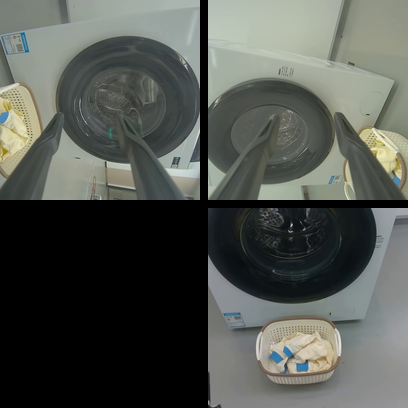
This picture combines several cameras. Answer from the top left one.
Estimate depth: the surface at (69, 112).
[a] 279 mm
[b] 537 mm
[b] 537 mm
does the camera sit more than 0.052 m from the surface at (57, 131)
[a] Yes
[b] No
[a] Yes
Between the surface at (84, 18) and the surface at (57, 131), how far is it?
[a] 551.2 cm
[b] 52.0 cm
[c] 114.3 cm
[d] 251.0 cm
[c] 114.3 cm
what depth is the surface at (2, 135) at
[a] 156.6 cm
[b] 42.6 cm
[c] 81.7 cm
[b] 42.6 cm
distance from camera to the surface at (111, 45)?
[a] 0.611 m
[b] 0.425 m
[b] 0.425 m
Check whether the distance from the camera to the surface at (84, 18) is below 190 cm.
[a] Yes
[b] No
[a] Yes
